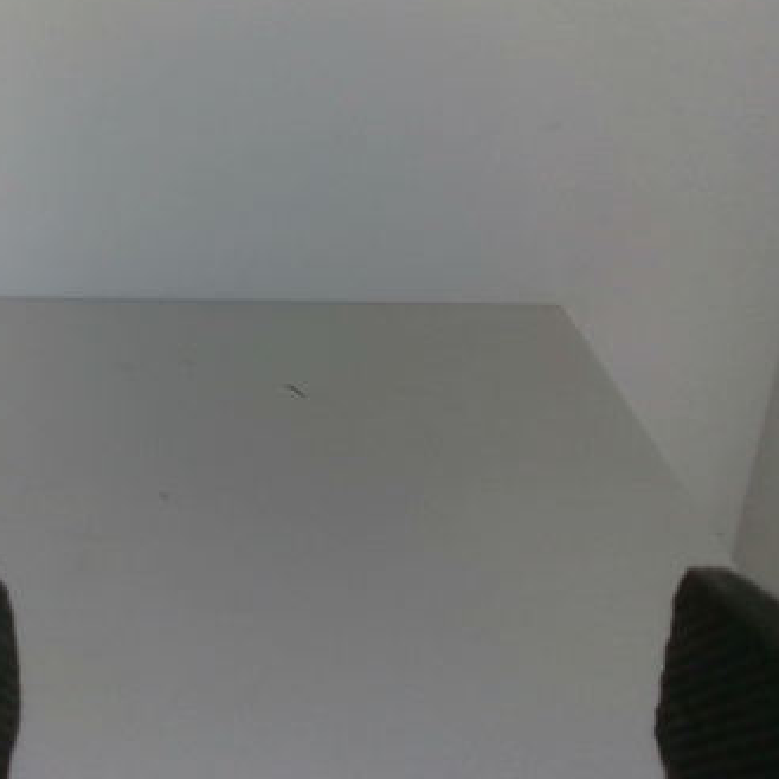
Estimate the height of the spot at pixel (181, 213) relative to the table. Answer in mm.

58 mm

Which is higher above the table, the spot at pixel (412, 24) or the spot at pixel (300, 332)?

The spot at pixel (412, 24)

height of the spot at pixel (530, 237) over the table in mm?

46 mm

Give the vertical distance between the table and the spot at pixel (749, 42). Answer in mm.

162 mm

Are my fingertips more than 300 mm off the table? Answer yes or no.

No

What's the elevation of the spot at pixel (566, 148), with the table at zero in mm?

100 mm

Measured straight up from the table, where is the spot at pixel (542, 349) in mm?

0 mm

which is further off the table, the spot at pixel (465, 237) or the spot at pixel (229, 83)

The spot at pixel (229, 83)

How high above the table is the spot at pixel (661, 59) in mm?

152 mm

